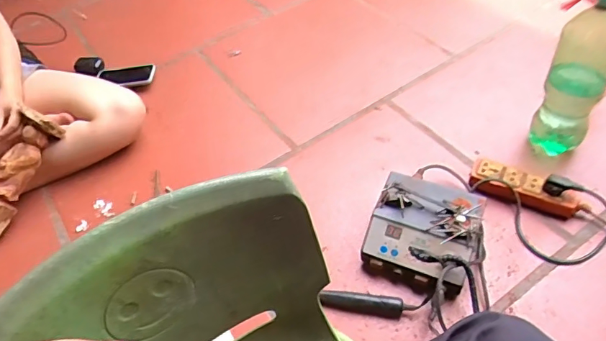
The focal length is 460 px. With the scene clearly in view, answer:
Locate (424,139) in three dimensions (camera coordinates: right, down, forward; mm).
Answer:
(259, -65, 979)

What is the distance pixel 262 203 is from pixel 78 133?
72.5 cm

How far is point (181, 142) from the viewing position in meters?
1.05

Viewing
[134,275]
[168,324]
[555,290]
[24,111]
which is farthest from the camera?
[24,111]

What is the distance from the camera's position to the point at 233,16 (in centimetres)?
128.4

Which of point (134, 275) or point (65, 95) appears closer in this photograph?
point (134, 275)

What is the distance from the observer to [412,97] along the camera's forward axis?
3.515 ft

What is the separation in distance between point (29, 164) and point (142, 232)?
2.369 feet

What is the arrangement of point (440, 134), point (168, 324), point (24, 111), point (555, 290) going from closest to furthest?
point (168, 324)
point (555, 290)
point (24, 111)
point (440, 134)

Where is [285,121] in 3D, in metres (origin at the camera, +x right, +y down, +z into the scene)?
(-0.040, -0.109, 1.033)

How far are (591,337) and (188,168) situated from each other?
2.647 feet

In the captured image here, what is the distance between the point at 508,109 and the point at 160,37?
91.0 centimetres

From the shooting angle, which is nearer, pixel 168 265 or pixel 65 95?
pixel 168 265

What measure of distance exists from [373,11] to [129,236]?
43.23 inches

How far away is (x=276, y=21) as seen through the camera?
1254 mm

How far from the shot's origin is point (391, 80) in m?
1.09

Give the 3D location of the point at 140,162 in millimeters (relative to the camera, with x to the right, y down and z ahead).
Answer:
(-365, -17, 1030)

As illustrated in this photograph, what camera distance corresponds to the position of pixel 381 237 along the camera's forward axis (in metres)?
0.78

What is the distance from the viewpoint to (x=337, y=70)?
1138 mm

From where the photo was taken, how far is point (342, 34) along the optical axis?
1.22 meters

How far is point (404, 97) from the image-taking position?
3.534ft

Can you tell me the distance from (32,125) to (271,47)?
578 millimetres

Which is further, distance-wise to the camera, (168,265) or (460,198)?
(460,198)
